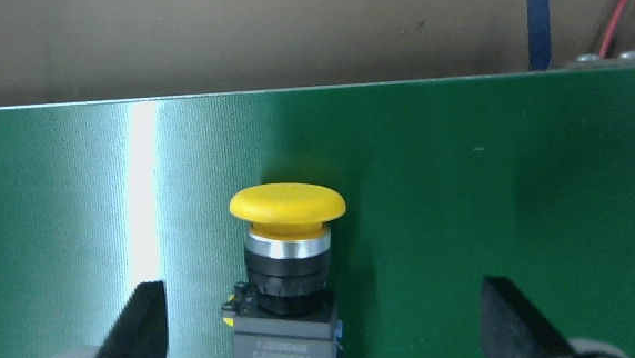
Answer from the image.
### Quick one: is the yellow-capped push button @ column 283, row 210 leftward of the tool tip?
Yes.

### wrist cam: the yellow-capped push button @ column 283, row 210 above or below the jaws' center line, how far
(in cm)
1.9 up

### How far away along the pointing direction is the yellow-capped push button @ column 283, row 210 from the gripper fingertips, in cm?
2.0

